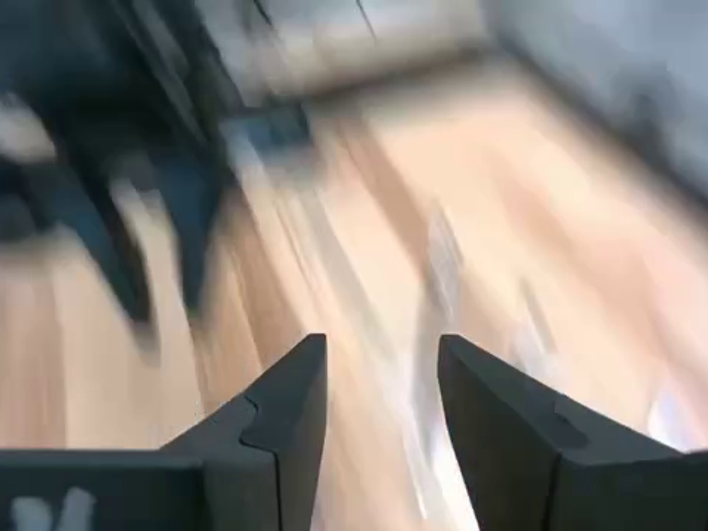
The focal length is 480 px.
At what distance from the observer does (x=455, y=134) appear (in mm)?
472

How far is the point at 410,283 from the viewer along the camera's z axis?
36.1 centimetres

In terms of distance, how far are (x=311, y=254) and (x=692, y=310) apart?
10.78 inches

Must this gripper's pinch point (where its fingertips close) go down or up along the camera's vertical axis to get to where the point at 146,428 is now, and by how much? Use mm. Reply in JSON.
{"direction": "down", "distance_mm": 85}

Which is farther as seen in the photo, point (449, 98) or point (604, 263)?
point (449, 98)

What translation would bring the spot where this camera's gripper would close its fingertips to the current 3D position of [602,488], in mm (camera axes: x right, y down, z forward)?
(20, 5, -58)

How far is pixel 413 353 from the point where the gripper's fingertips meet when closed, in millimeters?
220

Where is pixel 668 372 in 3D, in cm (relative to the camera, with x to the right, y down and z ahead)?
(19.8, 6.7, 30.6)

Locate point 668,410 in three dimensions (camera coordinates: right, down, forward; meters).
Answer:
(0.188, 0.087, 0.290)

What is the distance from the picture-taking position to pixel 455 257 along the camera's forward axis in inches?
14.73

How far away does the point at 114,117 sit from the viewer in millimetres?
213

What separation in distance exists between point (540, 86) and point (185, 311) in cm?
42.7

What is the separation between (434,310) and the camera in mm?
344

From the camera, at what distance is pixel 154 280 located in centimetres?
37.4

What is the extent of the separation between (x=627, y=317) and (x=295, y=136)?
0.335m

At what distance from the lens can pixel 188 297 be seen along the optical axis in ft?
0.749

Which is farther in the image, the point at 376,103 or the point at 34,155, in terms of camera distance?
the point at 376,103

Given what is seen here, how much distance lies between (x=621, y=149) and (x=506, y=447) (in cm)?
44.9

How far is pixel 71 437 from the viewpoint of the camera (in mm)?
296

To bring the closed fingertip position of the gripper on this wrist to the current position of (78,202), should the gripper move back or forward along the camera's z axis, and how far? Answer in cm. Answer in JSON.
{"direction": "forward", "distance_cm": 10.7}

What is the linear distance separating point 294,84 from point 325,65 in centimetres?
4.8

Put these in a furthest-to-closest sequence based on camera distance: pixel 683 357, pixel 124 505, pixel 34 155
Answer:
pixel 683 357 > pixel 34 155 > pixel 124 505

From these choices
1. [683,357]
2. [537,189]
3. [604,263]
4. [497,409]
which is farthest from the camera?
[537,189]

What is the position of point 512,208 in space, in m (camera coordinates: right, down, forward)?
(0.132, -0.048, 0.405)

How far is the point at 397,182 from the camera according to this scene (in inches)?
17.04

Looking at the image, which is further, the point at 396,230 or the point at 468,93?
the point at 468,93

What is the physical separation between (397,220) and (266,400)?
34.0cm
